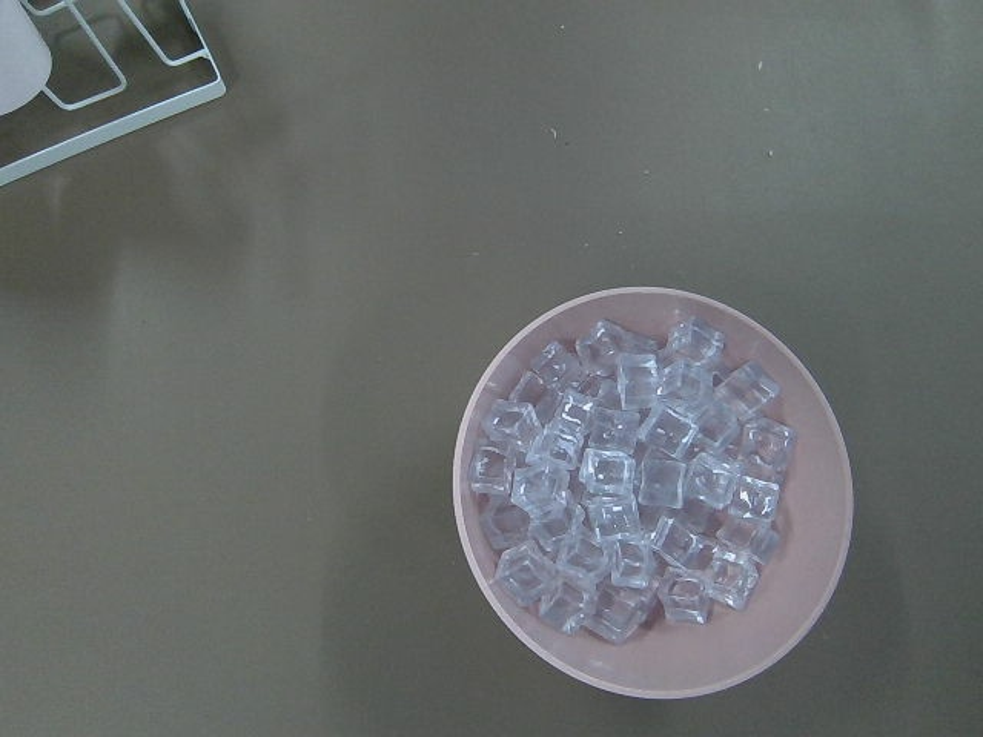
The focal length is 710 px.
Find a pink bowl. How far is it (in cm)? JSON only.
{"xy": [670, 660], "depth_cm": 36.2}
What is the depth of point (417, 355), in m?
0.46
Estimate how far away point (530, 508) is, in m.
0.38
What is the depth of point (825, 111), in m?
0.52
